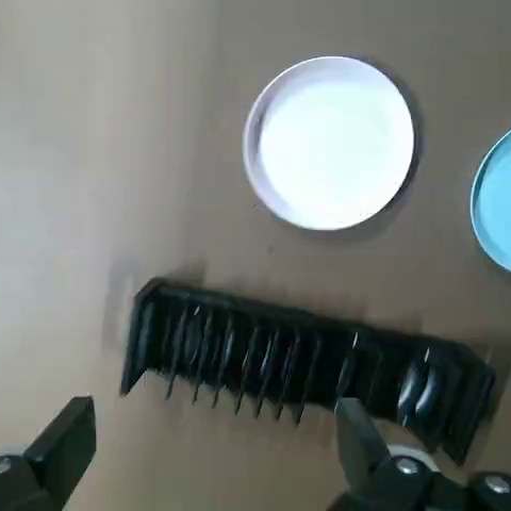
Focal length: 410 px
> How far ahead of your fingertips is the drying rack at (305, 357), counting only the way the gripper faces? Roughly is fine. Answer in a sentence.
In the pointing direction, the distance still to close between the jaws and the drying rack at (305, 357) is 0.32 metres.
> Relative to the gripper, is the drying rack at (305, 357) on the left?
No.
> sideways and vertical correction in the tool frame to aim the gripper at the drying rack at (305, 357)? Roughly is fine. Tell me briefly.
It's 0.08 metres to the right and 0.10 metres down.
